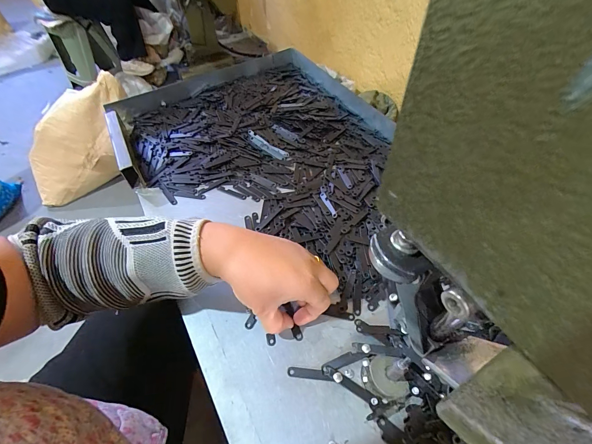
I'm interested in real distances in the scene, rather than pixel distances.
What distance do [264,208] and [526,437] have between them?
1.155ft

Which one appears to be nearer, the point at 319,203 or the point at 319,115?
the point at 319,203

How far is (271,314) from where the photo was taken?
0.282 meters

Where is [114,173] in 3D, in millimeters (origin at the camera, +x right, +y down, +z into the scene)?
(-914, -243, 1506)

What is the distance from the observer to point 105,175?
1.504 metres

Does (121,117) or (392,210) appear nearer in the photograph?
(392,210)

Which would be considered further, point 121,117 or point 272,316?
point 121,117

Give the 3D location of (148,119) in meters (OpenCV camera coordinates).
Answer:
(-0.274, -0.190, 0.556)

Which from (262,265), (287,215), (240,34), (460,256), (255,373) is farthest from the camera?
(240,34)

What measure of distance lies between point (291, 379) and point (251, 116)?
0.431 meters

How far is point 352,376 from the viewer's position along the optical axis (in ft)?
0.944

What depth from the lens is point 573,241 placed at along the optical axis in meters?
0.056

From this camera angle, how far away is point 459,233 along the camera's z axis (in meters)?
0.080

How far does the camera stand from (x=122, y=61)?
203.3 centimetres

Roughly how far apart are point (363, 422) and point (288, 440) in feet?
0.221

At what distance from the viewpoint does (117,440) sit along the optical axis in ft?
0.884

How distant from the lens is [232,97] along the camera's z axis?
577 mm

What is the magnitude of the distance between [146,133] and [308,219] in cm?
34.9

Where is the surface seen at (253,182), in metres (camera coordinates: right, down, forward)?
(-0.065, -0.059, 0.453)

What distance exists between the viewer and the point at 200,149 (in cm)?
49.3

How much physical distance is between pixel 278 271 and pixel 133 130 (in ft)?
1.464

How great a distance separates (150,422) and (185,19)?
2671 mm

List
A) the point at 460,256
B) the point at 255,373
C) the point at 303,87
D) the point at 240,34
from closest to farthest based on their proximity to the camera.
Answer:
the point at 460,256, the point at 255,373, the point at 303,87, the point at 240,34
